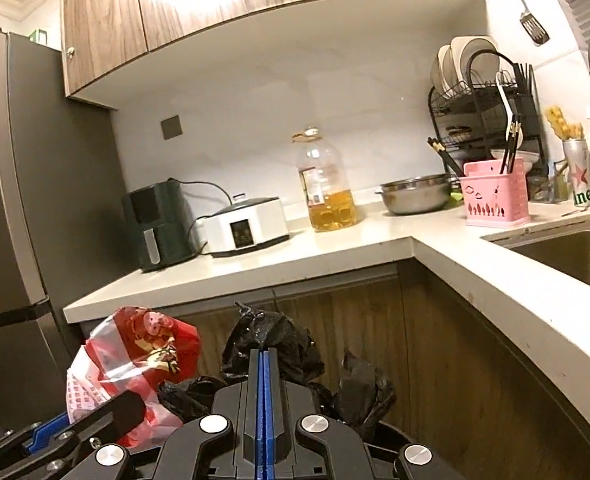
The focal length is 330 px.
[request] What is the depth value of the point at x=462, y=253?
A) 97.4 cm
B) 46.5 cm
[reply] B) 46.5 cm
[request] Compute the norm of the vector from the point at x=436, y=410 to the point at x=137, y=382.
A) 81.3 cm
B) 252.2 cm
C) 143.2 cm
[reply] A) 81.3 cm
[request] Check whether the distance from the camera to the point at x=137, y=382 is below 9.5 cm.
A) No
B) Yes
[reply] A) No
